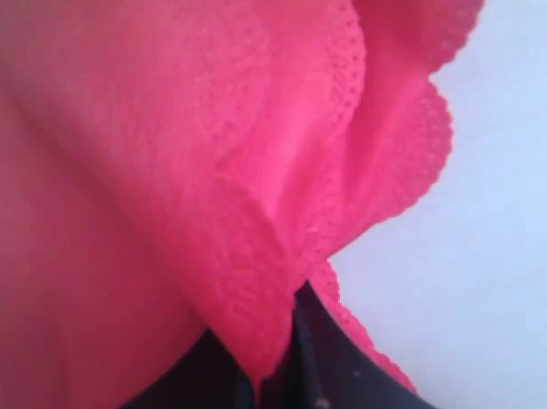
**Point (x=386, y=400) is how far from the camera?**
Estimated at 6.5 cm.

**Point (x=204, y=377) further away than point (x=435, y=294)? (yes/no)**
No.

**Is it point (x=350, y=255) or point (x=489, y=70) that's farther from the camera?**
Point (x=350, y=255) is the farther one.

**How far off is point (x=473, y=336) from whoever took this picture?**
I'd say 12.4 cm.

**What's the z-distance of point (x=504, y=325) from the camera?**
Maybe 12.0 cm.

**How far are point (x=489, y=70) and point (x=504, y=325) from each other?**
Close to 6.7 cm.

